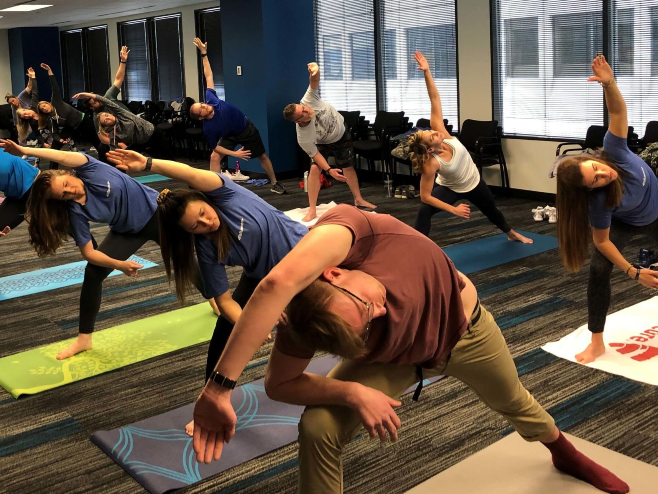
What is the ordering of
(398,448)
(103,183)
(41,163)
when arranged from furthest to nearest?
(41,163), (103,183), (398,448)

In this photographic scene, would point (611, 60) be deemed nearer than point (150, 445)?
No

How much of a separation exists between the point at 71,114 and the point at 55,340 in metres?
6.26

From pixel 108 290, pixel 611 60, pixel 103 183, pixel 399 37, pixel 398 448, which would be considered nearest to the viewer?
pixel 398 448

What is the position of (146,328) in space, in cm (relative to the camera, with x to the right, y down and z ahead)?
(-104, 47, 422)

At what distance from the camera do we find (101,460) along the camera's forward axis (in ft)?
9.13

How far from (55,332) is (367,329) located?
3.24 meters

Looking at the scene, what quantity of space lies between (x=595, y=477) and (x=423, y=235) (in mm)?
1151

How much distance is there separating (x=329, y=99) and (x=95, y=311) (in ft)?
20.8

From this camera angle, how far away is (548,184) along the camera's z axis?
706cm

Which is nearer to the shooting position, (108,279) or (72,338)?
(72,338)

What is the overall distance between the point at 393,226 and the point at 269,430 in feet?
5.02

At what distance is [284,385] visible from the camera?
1681mm

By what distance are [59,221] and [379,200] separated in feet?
15.1

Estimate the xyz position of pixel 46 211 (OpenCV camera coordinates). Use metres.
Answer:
(-1.29, -0.16, 3.37)

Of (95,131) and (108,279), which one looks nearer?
(108,279)

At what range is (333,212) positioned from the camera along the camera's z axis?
1.59 m

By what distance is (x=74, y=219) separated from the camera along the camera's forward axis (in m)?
3.50

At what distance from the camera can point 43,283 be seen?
5278 mm

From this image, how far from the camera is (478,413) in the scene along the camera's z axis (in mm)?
3013

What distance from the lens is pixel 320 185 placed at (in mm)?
7630

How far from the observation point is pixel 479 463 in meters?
2.60

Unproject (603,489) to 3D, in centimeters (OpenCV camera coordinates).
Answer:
(85, 75, 233)
